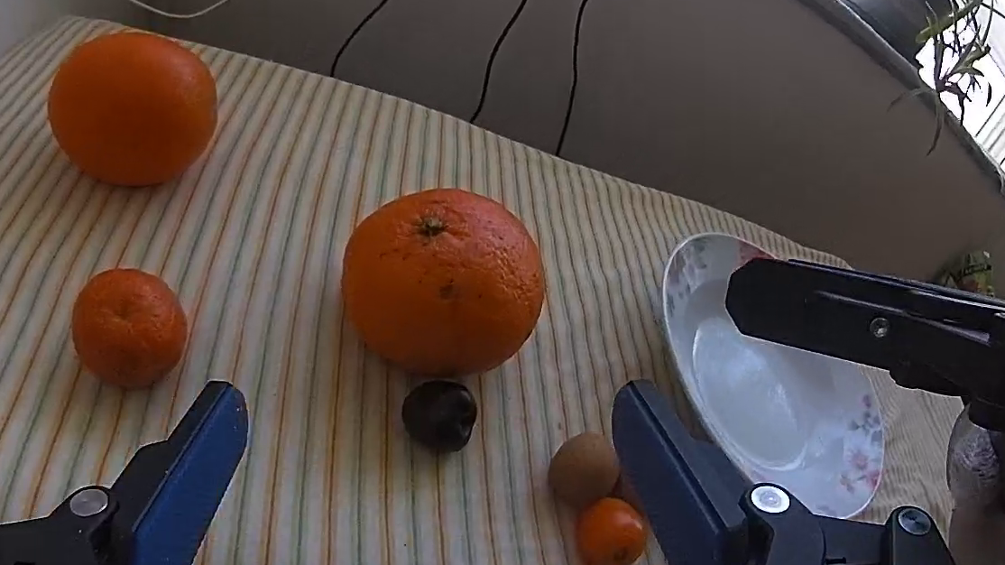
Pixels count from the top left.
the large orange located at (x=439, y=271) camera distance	174 millimetres
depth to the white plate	252 millimetres
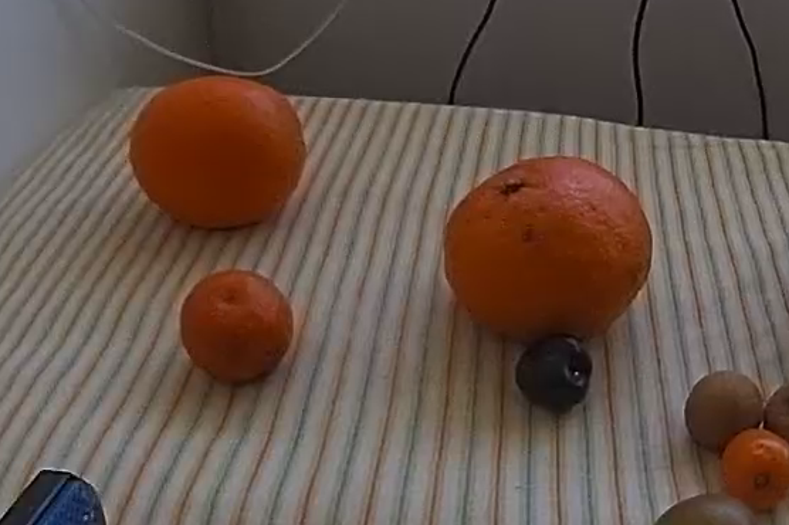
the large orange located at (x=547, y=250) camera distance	281 millimetres
